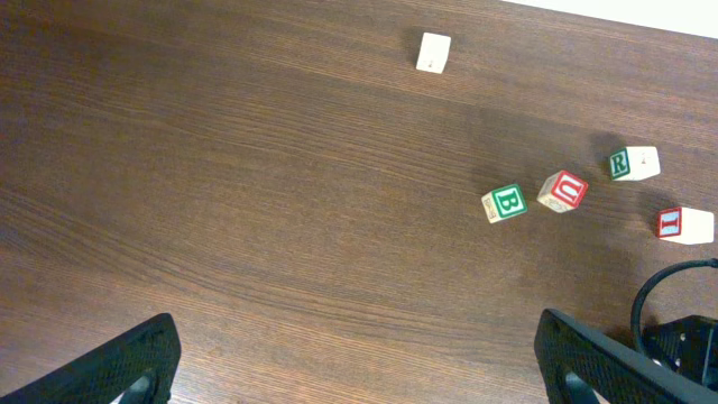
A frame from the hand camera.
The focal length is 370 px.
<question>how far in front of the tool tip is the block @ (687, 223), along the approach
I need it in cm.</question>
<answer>24.5 cm</answer>
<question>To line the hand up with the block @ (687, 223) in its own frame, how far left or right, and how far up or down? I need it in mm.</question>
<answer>328 mm right, 105 mm down</answer>
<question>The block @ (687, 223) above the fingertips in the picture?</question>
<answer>yes</answer>
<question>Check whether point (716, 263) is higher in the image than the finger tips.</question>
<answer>yes</answer>
